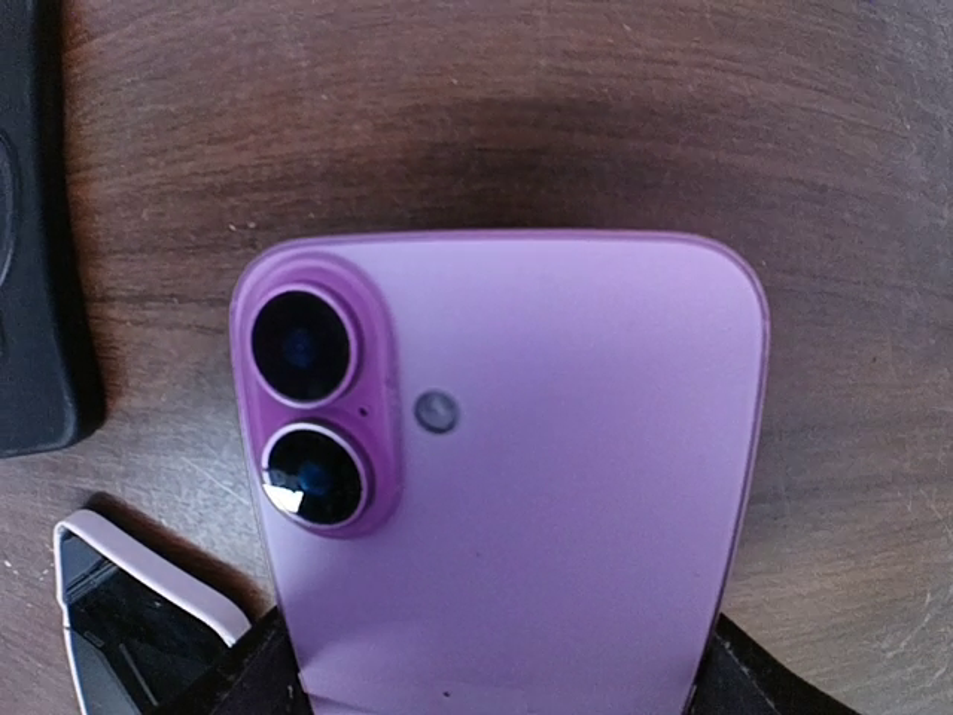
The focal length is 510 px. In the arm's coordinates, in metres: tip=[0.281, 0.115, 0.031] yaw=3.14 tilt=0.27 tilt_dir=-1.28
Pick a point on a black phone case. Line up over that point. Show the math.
Black phone case: at (51, 386)
Spot straight below the gripper: (491, 624)
Error right in the image ≈ -0.119 m
Error up in the image ≈ 0.047 m
Image right, in the arm's axes = (cos(yaw), sin(yaw)) = (cos(3.14), sin(3.14)) = (-1.000, 0.002)
Image up, in the arm's axes = (-sin(yaw), cos(yaw)) = (-0.002, -1.000)
Move = error right × image right + error up × image up = -0.119 × (-1.000, 0.002) + 0.047 × (-0.002, -1.000) = (0.119, -0.047) m
New position = tip + move = (0.281, 0.115) + (0.119, -0.047) = (0.400, 0.068) m
Distance to move = √(0.119² + (-0.047)²) = 0.128 m
Lined up to begin with (within 0.02 m)? 0.128 ≥ 0.02, so no
